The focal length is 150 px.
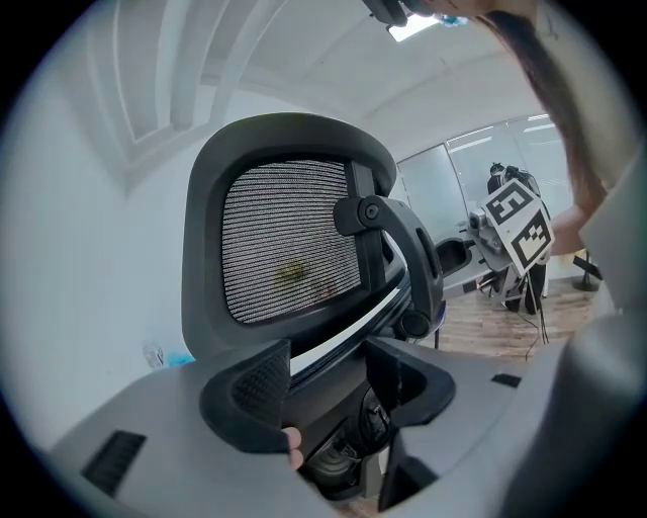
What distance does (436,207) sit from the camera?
6.490 feet

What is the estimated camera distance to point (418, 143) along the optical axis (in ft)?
5.74

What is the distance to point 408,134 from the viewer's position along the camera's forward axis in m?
1.65

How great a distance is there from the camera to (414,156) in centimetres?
193.2

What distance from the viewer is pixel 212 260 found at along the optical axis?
0.09 metres

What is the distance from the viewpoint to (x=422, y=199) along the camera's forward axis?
209.0 cm

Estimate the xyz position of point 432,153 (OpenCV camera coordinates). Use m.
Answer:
(1.629, -1.606, 1.748)

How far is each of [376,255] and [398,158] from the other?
9.371 ft

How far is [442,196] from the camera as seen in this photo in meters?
1.87

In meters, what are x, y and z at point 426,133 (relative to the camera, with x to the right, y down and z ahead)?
(1.439, -1.792, 1.551)

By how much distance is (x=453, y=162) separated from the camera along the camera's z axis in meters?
1.59

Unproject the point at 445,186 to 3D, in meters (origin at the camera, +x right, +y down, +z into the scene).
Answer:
(1.792, -1.078, 1.790)

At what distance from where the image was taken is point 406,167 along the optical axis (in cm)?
207.5
